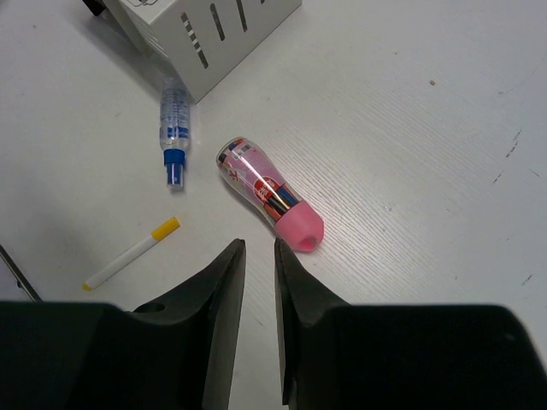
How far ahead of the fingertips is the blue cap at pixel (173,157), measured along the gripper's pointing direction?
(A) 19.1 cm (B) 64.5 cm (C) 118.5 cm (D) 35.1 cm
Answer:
(A)
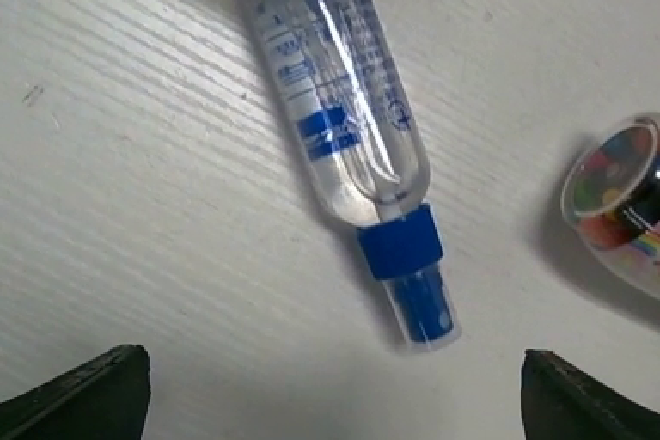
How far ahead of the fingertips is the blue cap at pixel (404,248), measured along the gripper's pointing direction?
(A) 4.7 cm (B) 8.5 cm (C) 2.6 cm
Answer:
(A)
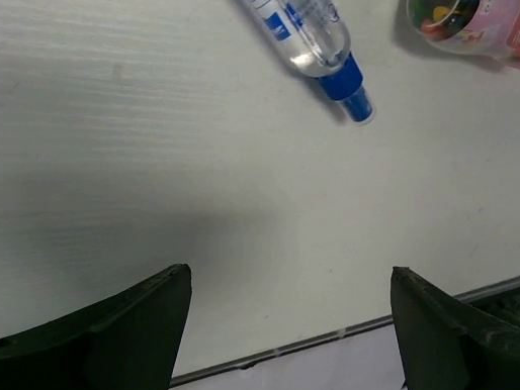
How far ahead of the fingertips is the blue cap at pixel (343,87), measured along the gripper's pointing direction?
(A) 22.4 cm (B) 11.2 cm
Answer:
(B)
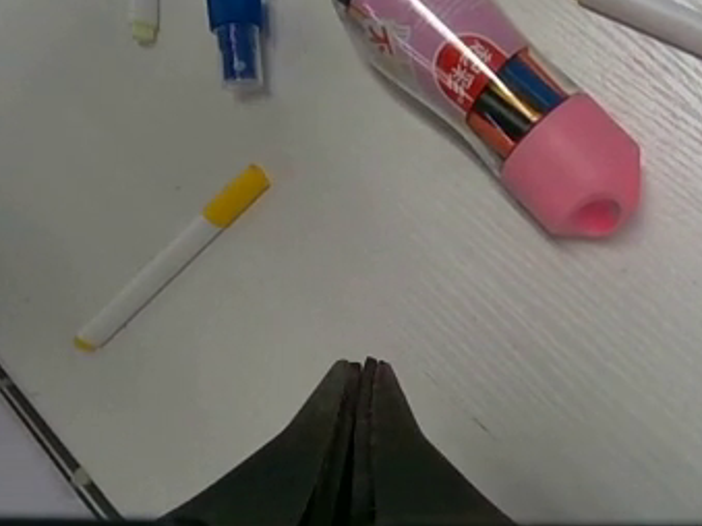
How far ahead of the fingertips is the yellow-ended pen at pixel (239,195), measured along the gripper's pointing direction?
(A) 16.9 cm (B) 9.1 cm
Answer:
(A)
